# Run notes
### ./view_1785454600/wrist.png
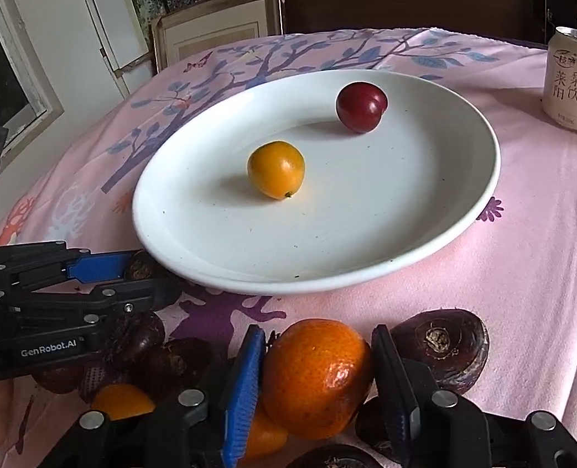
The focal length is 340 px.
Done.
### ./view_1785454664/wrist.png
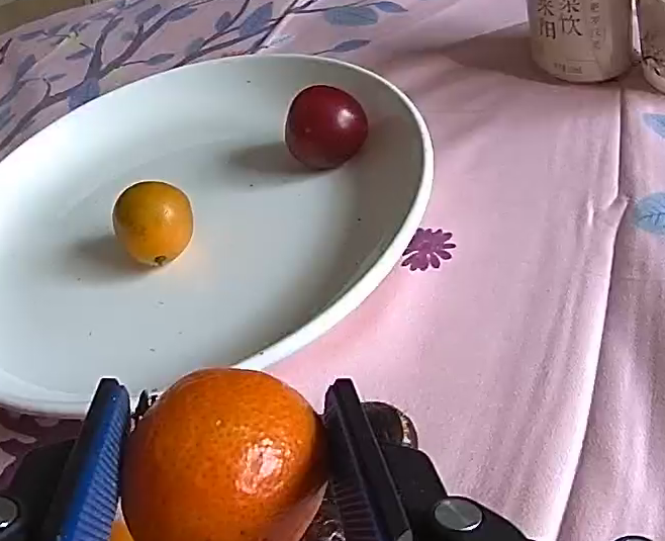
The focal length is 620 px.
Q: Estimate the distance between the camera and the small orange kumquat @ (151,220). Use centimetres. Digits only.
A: 26.5
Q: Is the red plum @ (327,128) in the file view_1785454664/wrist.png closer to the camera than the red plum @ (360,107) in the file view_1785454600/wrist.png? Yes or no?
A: No.
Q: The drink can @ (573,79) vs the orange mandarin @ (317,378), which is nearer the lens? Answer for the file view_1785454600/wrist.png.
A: orange mandarin
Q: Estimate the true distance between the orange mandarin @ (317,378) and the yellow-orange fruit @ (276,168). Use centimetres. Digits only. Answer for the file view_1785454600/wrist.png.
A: 14.0
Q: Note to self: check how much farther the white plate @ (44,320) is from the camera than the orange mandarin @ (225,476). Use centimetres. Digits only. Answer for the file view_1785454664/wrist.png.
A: 16.8
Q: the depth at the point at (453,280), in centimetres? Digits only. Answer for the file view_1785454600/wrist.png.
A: 16.3
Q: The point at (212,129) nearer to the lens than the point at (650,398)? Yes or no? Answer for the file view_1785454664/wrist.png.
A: No.
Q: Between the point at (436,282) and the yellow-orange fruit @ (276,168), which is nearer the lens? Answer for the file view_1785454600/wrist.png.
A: point at (436,282)
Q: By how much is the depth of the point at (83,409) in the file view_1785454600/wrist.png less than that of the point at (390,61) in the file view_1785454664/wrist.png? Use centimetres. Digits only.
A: 22.6
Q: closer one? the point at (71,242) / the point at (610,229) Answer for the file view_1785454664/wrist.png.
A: point at (610,229)
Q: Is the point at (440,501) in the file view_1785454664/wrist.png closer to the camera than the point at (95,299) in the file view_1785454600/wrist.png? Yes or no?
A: Yes.
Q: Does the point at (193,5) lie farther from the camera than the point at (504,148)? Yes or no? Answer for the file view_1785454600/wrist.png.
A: Yes.
